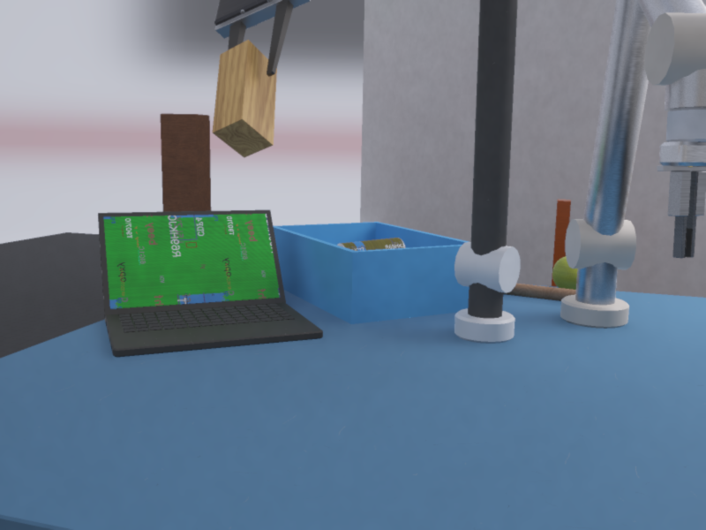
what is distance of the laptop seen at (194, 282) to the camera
120.3cm

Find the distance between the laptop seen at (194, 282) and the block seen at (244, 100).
63.5cm

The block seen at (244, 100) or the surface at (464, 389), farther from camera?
The surface at (464, 389)

